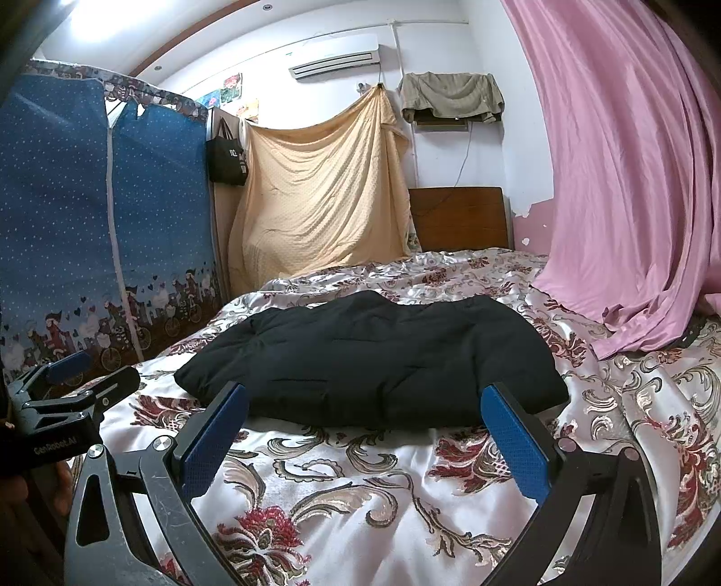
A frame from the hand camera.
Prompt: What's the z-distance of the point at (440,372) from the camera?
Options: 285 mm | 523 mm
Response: 285 mm

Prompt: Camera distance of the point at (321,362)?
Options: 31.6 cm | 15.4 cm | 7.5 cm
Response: 31.6 cm

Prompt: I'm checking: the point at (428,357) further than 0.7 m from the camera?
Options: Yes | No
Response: No

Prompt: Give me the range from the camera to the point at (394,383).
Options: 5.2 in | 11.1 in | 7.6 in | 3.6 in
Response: 11.1 in

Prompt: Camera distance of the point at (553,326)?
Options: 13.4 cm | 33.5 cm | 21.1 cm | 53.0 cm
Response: 53.0 cm

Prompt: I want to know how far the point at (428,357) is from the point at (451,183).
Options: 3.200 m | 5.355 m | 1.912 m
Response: 1.912 m

